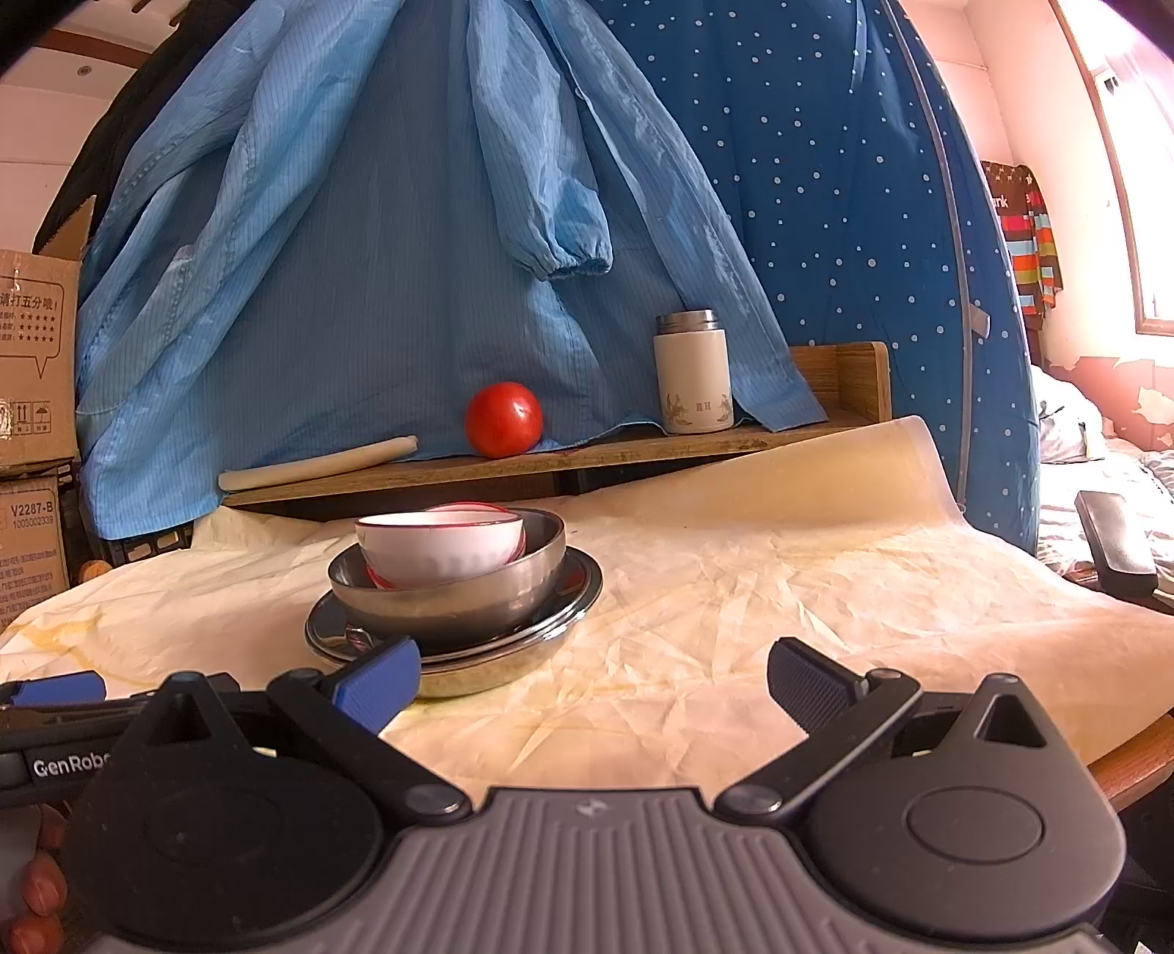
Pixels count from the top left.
To put the steel bowl at pixel (446, 617) at the red tomato at pixel (503, 419), which way in the frame must it move? Answer with up or down.
Up.
Is the red tomato at pixel (503, 419) wider than 10 centimeters across? Answer yes or no.
No.
From what you can see on screen, is the pale rolling pin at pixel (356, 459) up or down from the steel bowl at pixel (446, 617)?
Up.
Relative to where the steel bowl at pixel (446, 617) is, is the red tomato at pixel (503, 419) farther from the lens or closer to it?
Farther.
Imagine the robot picked up the steel bowl at pixel (446, 617) and placed it at the pale rolling pin. Would it have moved the object closer to the camera or farther from the camera?
Farther.
